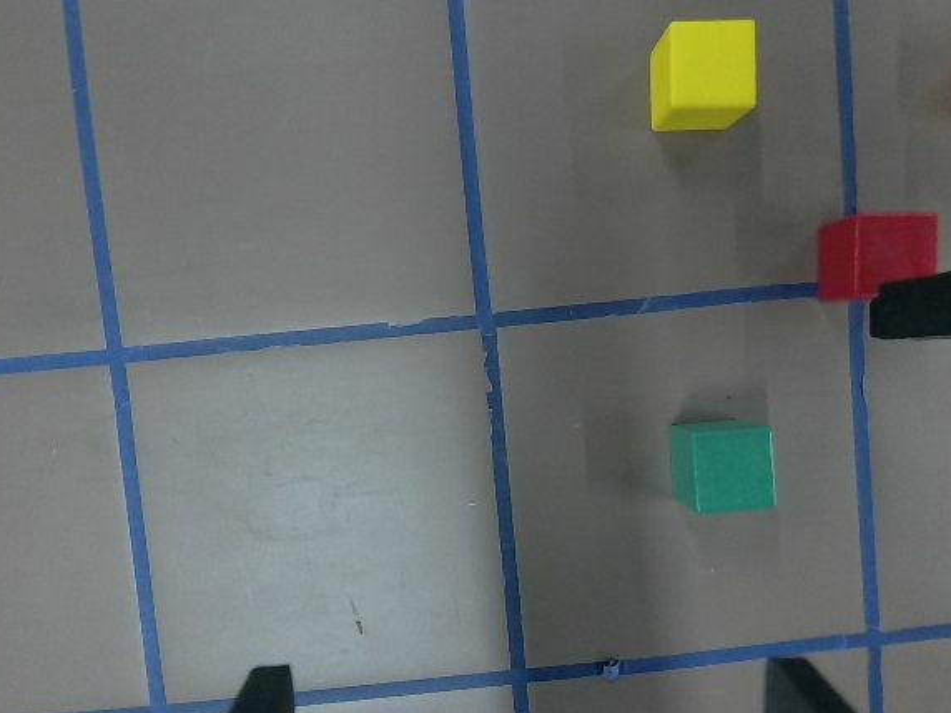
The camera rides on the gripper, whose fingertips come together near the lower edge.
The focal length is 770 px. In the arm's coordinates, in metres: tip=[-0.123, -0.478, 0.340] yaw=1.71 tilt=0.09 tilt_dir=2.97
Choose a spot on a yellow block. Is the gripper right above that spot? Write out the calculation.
Yellow block: at (704, 62)
Where the gripper would land: (472, 475)
Error right in the image ≈ 0.134 m
Error up in the image ≈ 0.240 m
Image right, in the arm's axes = (cos(yaw), sin(yaw)) = (cos(1.71), sin(1.71)) = (-0.139, 0.990)
Image up, in the arm's axes = (-sin(yaw), cos(yaw)) = (-0.990, -0.139)
Move = error right · image right + error up · image up = 0.134 · (-0.139, 0.990) + 0.240 · (-0.990, -0.139) = (-0.256, 0.099) m
Goal = tip + move = (-0.123, -0.478) + (-0.256, 0.099) = (-0.379, -0.379) m
Length of the move = √((-0.256)² + 0.099²) = 0.274 m
Lined up (within 0.02 m)? 0.274 ≥ 0.02, so no
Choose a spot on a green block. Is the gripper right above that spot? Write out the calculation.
Green block: at (722, 457)
Where the gripper would land: (472, 475)
Error right in the image ≈ 0.146 m
Error up in the image ≈ 0.014 m
Image right, in the arm's axes = (cos(yaw), sin(yaw)) = (cos(1.71), sin(1.71)) = (-0.139, 0.990)
Image up, in the arm's axes = (-sin(yaw), cos(yaw)) = (-0.990, -0.139)
Move = error right · image right + error up · image up = 0.146 · (-0.139, 0.990) + 0.014 · (-0.990, -0.139) = (-0.034, 0.143) m
Goal = tip + move = (-0.123, -0.478) + (-0.034, 0.143) = (-0.157, -0.335) m
Length of the move = √((-0.034)² + 0.143²) = 0.147 m
Lined up (within 0.02 m)? 0.147 ≥ 0.02, so no
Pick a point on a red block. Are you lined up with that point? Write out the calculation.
Red block: at (867, 250)
Where the gripper would land: (472, 475)
Error right in the image ≈ 0.231 m
Error up in the image ≈ 0.133 m
Image right, in the arm's axes = (cos(yaw), sin(yaw)) = (cos(1.71), sin(1.71)) = (-0.139, 0.990)
Image up, in the arm's axes = (-sin(yaw), cos(yaw)) = (-0.990, -0.139)
Move = error right · image right + error up · image up = 0.231 · (-0.139, 0.990) + 0.133 · (-0.990, -0.139) = (-0.164, 0.210) m
Goal = tip + move = (-0.123, -0.478) + (-0.164, 0.210) = (-0.287, -0.268) m
Length of the move = √((-0.164)² + 0.210²) = 0.266 m
Lined up (within 0.02 m)? 0.266 ≥ 0.02, so no
